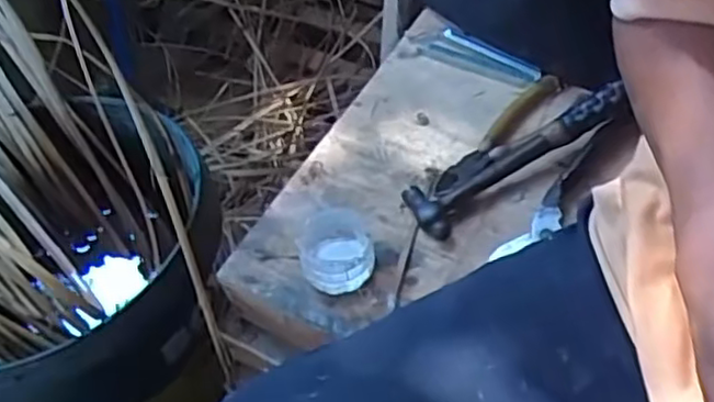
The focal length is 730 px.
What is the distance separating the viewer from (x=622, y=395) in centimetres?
37.4

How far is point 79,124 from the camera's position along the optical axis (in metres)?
0.734

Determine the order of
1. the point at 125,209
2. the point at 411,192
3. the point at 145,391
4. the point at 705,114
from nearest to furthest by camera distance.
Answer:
the point at 705,114 → the point at 411,192 → the point at 145,391 → the point at 125,209

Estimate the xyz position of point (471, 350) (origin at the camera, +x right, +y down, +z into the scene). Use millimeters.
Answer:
(63, 82, 405)

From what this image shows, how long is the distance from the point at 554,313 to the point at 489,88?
320mm

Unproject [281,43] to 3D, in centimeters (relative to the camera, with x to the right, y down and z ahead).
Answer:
(-12.8, -26.8, 123.8)

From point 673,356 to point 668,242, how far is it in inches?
2.44

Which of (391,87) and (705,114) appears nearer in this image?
(705,114)

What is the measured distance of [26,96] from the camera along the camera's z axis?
2.399ft

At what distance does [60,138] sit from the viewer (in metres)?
0.737

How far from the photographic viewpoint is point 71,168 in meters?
0.738

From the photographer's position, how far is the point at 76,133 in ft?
2.413

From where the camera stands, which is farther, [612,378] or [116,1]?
[116,1]

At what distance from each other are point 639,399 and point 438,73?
0.398 m

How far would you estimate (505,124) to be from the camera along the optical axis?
0.641 metres

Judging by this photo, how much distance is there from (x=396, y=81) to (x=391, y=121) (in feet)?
0.183

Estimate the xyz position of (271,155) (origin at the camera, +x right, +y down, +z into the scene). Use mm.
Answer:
(-123, -67, 1065)

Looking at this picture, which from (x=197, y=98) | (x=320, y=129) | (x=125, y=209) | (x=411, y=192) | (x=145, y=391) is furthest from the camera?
(x=197, y=98)

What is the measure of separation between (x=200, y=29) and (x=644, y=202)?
980 mm

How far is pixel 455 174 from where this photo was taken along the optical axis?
23.58 inches

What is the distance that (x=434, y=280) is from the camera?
557 mm

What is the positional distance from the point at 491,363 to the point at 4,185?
1.702ft

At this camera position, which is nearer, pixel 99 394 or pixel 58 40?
pixel 99 394
